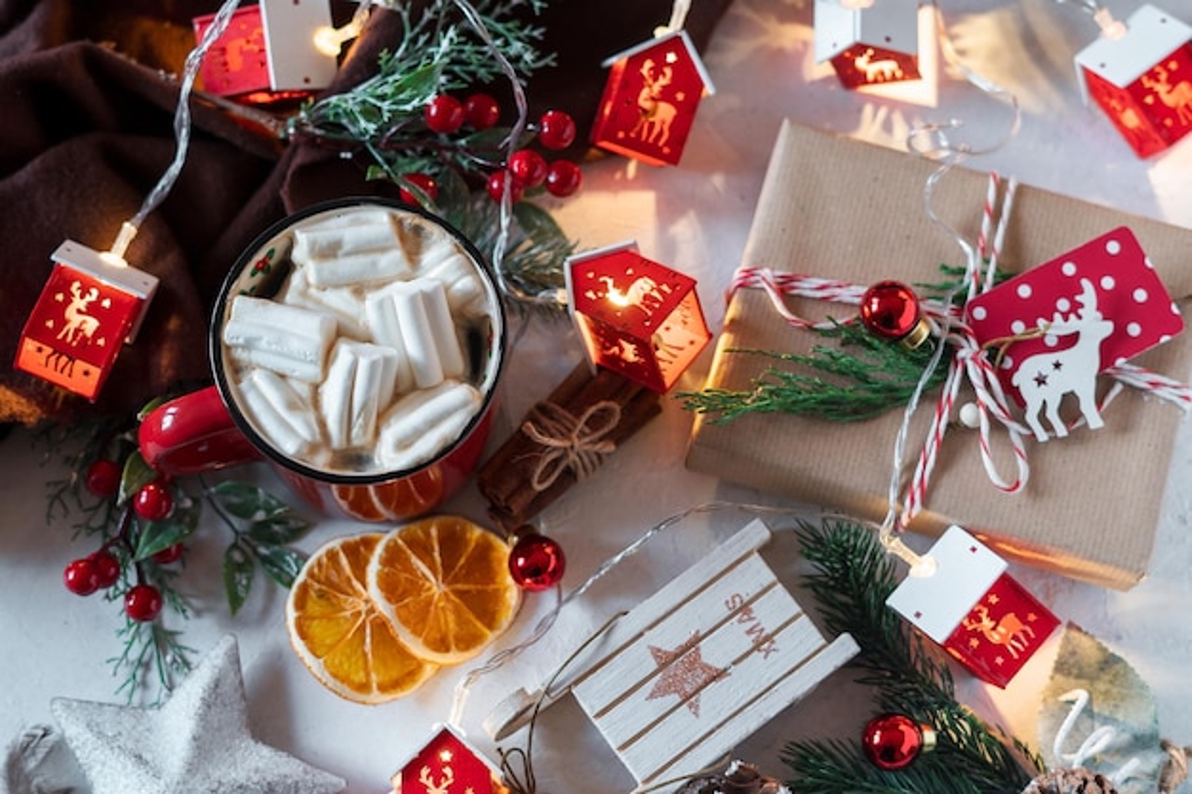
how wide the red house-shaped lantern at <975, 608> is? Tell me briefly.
Something like 3.3 cm.
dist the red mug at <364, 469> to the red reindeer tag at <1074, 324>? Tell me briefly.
They're about 23.6 cm apart.
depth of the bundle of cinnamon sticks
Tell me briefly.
Maybe 64.1 cm.
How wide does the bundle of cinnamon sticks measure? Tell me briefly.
About 2.9 cm.
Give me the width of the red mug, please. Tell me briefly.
Close to 9.6 cm.
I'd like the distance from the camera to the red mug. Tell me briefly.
The camera is 58.0 cm from the red mug.
